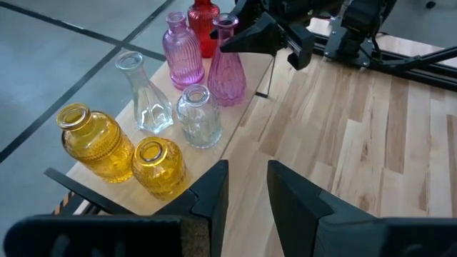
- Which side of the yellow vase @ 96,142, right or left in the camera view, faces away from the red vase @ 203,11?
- left
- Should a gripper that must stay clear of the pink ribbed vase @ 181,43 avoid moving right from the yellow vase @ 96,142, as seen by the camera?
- yes
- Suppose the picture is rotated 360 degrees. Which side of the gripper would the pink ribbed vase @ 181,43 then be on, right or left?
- left
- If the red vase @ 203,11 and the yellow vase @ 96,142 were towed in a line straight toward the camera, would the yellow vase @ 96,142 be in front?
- yes
